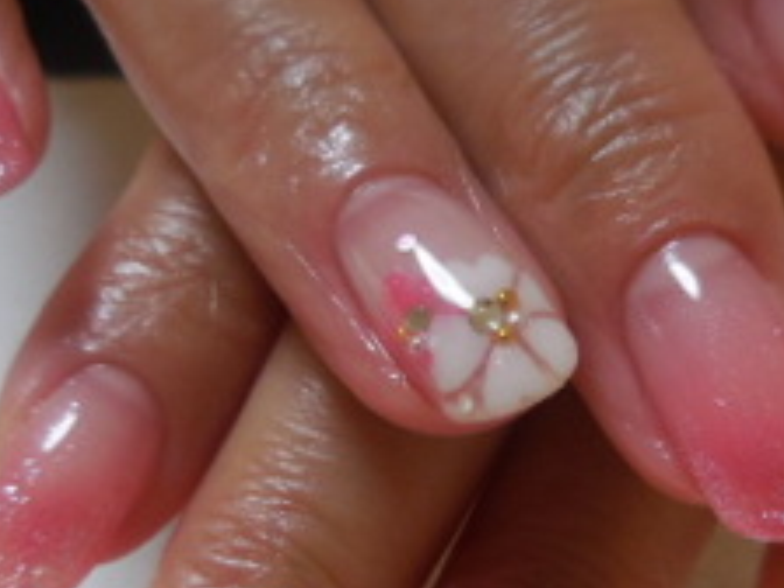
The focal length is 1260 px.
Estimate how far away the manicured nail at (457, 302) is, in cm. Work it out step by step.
Endpoints: (374, 180), (531, 408)
Physical size ≈ 2.1 cm
Size in pixels = √((531 − 374)² + (408 − 180)²) = 277 px
Distance from the camera = focal length × physical size ÷ size in pixels = 1260 × 2.1 ÷ 277 = 9.6 cm
